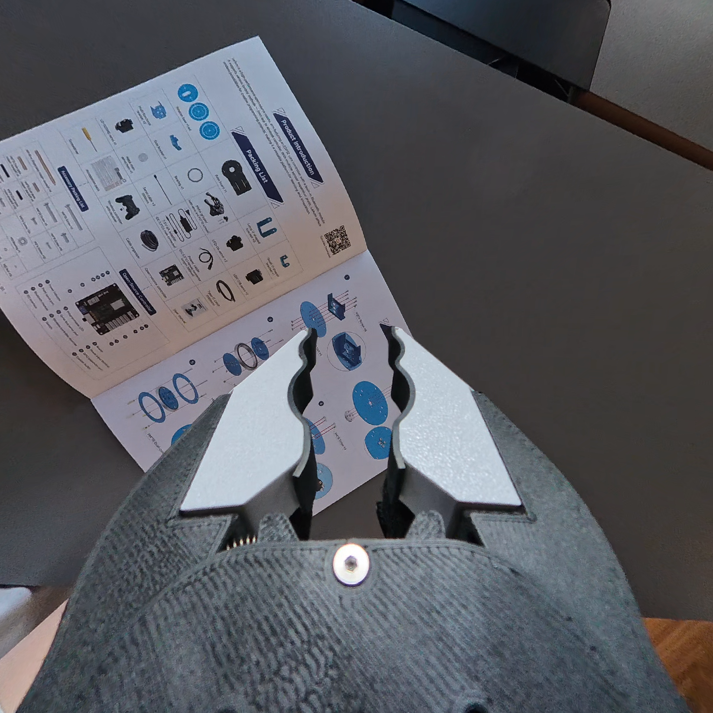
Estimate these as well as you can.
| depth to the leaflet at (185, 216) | 9.7in |
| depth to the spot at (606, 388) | 14.4in |
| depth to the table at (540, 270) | 13.1in |
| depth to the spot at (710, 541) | 16.6in |
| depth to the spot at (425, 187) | 11.8in |
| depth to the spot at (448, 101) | 11.7in |
